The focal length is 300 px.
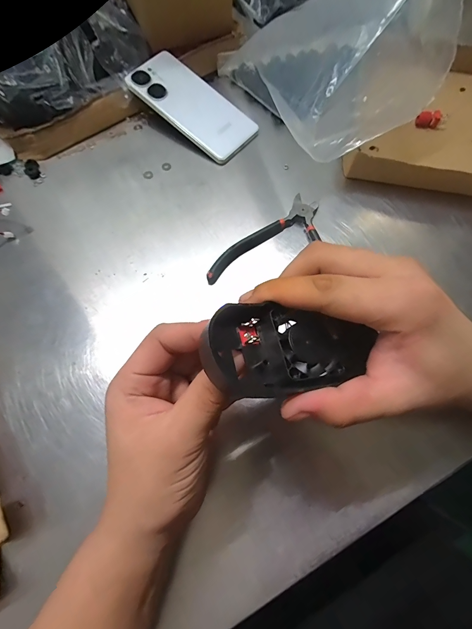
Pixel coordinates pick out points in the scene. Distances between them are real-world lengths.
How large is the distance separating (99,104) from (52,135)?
0.07 meters

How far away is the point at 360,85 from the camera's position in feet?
1.11

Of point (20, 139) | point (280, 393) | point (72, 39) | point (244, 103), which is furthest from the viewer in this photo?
point (244, 103)

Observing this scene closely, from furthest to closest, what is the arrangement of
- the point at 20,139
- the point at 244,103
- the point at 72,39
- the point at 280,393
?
1. the point at 244,103
2. the point at 20,139
3. the point at 72,39
4. the point at 280,393

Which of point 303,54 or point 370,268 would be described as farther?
point 303,54

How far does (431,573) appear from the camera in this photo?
371 millimetres

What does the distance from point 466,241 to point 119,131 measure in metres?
0.43

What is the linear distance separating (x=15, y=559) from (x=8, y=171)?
403 mm

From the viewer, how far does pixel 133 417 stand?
0.17 m

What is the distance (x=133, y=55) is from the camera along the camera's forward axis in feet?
1.29

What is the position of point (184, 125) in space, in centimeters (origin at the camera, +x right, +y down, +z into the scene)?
(-6.1, -22.6, 36.3)

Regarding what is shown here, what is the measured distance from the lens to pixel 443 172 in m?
0.31

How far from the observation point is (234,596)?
23.4cm

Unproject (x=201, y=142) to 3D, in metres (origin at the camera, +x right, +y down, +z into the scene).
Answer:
(-0.040, -0.204, 0.361)

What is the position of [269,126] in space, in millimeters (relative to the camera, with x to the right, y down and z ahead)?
(45, -250, 403)

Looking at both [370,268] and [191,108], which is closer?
[370,268]

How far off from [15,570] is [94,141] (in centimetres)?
44.3

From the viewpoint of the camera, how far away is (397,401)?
6.04 inches

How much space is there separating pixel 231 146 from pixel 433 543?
1.827ft

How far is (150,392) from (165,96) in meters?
0.37

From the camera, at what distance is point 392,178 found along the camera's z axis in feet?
1.08

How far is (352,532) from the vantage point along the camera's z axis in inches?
8.90

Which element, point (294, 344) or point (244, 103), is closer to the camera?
point (294, 344)
